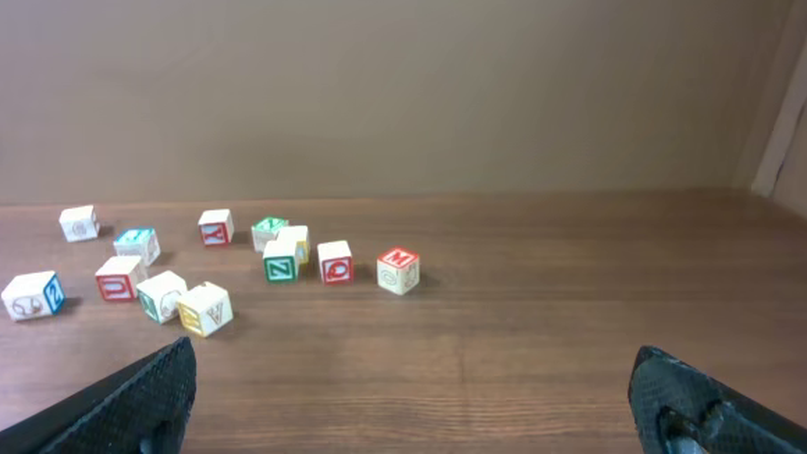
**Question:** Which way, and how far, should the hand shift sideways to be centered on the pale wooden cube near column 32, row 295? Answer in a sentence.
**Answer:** The left/right displacement of the pale wooden cube near column 32, row 295 relative to the tool tip is 33.0 cm left.

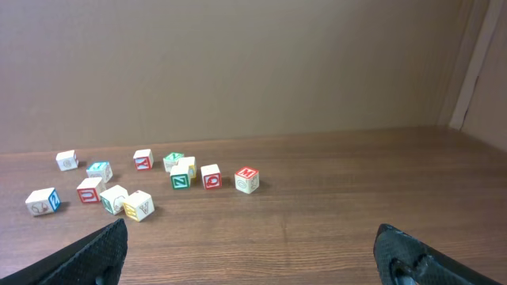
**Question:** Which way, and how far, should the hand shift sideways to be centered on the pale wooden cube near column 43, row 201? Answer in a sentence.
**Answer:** The left/right displacement of the pale wooden cube near column 43, row 201 relative to the tool tip is 32.2 cm left.

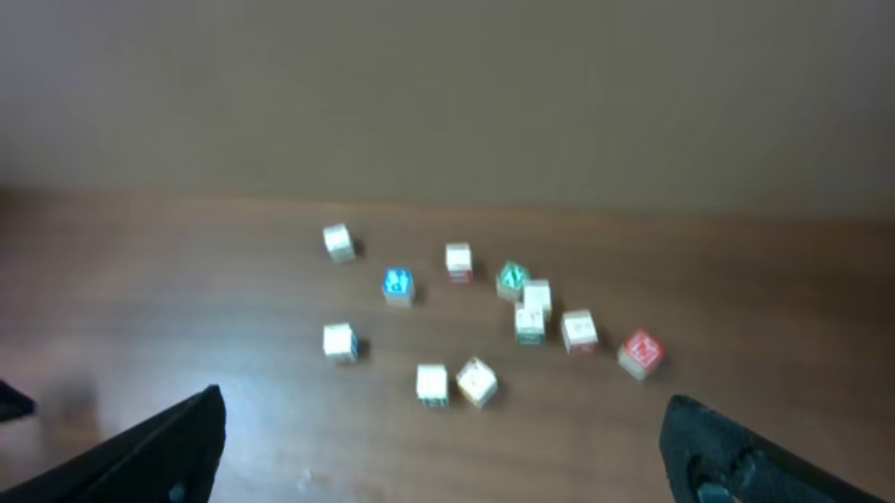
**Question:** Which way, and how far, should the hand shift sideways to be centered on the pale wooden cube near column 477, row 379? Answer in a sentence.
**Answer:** The left/right displacement of the pale wooden cube near column 477, row 379 relative to the tool tip is 3.3 cm right.

